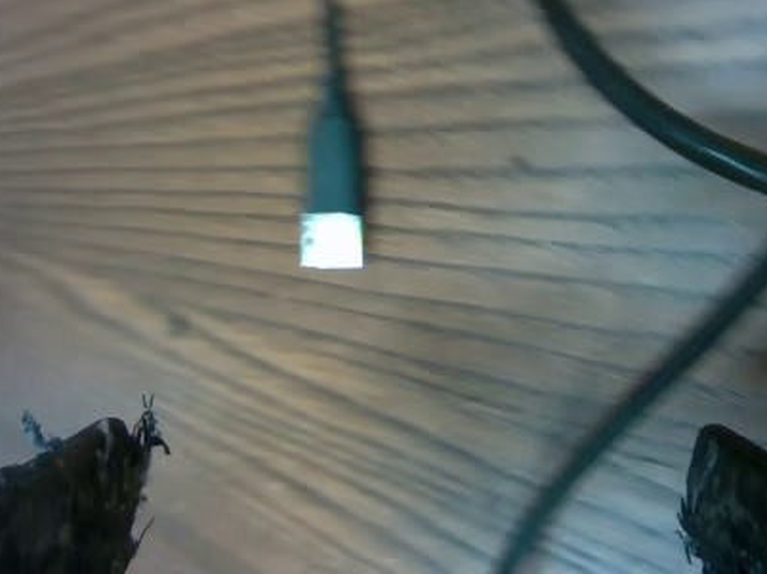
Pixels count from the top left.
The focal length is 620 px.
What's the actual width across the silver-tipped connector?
Approx. 1.5 cm
